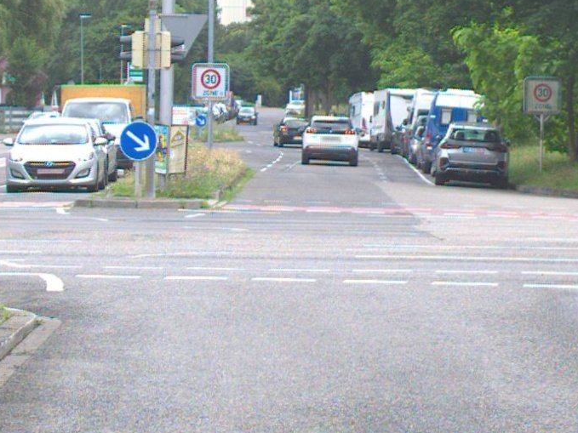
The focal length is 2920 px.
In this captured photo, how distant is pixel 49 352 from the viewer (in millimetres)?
17153

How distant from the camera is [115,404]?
48.5 feet

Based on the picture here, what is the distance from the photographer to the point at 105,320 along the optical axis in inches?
748

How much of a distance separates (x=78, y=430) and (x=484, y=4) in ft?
182

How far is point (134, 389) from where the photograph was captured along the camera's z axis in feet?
50.5

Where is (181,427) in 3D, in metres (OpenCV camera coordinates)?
(-0.51, 1.00, 13.98)

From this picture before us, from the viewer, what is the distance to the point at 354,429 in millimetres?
13969

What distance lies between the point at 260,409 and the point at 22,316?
446 centimetres

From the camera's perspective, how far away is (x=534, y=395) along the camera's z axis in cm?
1526

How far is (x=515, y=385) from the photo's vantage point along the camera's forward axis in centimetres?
1564

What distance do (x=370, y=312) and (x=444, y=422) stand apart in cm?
555

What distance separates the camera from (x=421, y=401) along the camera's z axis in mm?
14899

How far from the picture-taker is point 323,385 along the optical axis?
1556 centimetres

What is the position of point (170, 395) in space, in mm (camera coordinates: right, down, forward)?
(-612, 919, 15142)

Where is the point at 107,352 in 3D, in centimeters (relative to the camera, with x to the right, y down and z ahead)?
(-107, 80, 1719)

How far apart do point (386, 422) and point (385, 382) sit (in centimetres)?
153
